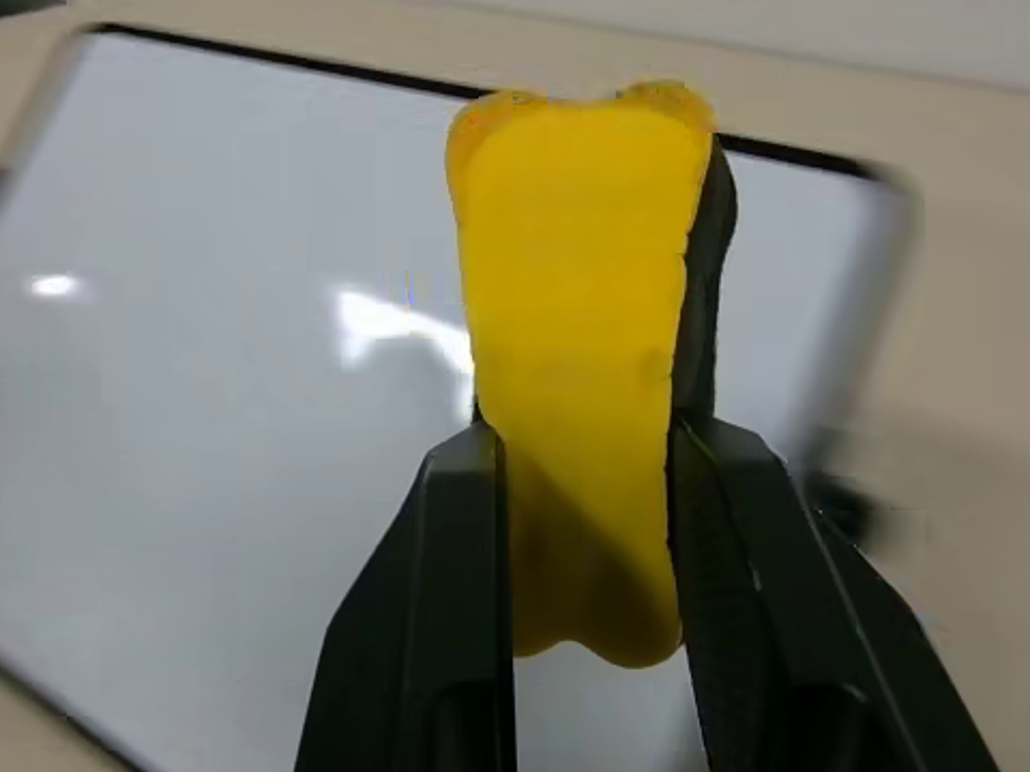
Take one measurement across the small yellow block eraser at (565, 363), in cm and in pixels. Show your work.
True size ≈ 5.9 cm
Edge pixels: (547, 645), (583, 102)
Size in the image = √((583 - 547)² + (645 - 102)²) = 544 px
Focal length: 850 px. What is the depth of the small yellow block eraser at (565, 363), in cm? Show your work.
Depth = focal length · true size / size in the image = 850 · 5.9 / 544 = 9.2 cm
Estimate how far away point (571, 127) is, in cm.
9.1
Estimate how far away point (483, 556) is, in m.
0.071
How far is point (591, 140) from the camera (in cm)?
9.0
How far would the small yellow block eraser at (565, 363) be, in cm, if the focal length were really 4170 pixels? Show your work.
Depth = focal length · true size / size in the image = 4170 · 5.9 / 544 = 45.2 cm
